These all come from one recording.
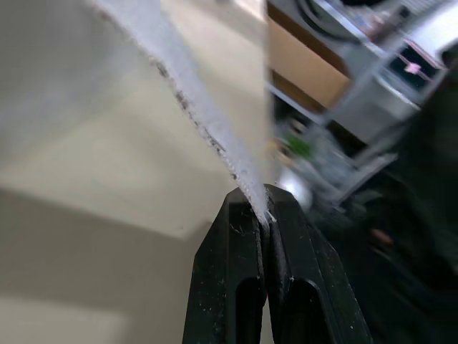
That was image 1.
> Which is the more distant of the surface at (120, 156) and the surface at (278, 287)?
My answer is the surface at (120, 156).
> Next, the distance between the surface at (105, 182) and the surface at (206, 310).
Roughly 5.6 centimeters.
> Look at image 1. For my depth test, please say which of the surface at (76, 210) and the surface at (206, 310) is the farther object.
Looks like the surface at (76, 210).
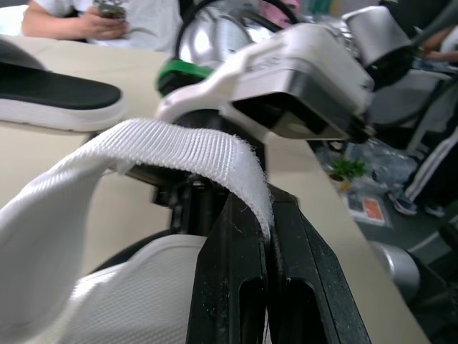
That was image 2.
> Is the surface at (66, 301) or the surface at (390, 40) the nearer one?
The surface at (66, 301) is in front.
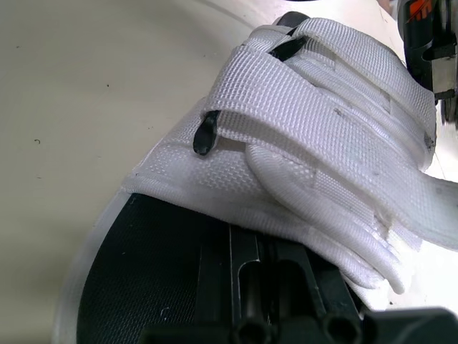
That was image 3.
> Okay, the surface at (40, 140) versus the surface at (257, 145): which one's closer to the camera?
The surface at (257, 145) is nearer.
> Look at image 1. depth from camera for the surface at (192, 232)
About 9.7 centimeters from the camera.
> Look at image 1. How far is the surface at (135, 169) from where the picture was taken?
Estimated at 10.1 centimeters.
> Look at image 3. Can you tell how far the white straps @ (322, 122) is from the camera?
It's 7.4 centimeters away.
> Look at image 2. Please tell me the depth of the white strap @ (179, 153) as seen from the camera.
Looks like 7.1 centimeters.
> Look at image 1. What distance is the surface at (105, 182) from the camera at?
Roughly 9.1 centimeters from the viewpoint.
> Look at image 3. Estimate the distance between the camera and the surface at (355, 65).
8.9 centimeters or so.
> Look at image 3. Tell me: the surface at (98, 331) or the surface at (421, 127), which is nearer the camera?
The closer one is the surface at (98, 331).
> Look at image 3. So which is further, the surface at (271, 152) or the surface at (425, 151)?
The surface at (425, 151) is further away.
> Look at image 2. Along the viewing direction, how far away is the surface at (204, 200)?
Its depth is about 12.5 centimeters.
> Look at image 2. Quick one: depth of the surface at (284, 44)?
Roughly 10.1 centimeters.
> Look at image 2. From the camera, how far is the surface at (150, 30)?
Looks like 93.0 centimeters.
